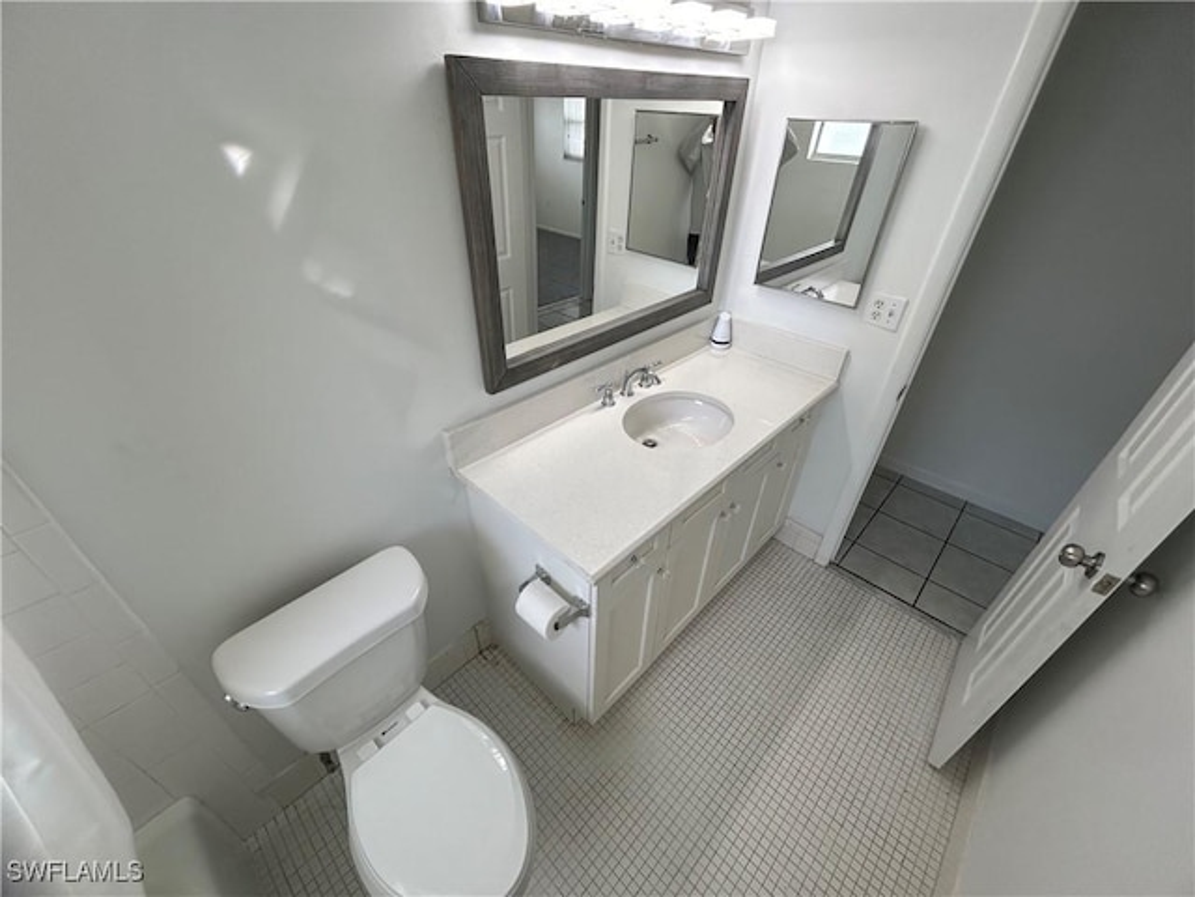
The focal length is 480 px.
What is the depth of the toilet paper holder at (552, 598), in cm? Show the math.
Edge pixels: (531, 573), (587, 617)
Actual size ≈ 17.4 cm
Apparent size = √((587 − 531)² + (617 − 573)²) = 71 px
Distance from the camera = focal length × actual size ÷ apparent size = 480 × 17.4 ÷ 71 = 117.6 cm
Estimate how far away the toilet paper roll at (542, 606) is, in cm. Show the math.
Edge pixels: (521, 590), (562, 628)
Actual size ≈ 13.6 cm
Apparent size = √((562 − 521)² + (628 − 590)²) = 56 px
Distance from the camera = focal length × actual size ÷ apparent size = 480 × 13.6 ÷ 56 = 116.6 cm
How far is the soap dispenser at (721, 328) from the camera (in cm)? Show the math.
Edge pixels: (723, 311), (720, 350)
Actual size ≈ 15.3 cm
Apparent size = √((723 − 720)² + (350 − 311)²) = 39 px
Distance from the camera = focal length × actual size ÷ apparent size = 480 × 15.3 ÷ 39 = 188.3 cm
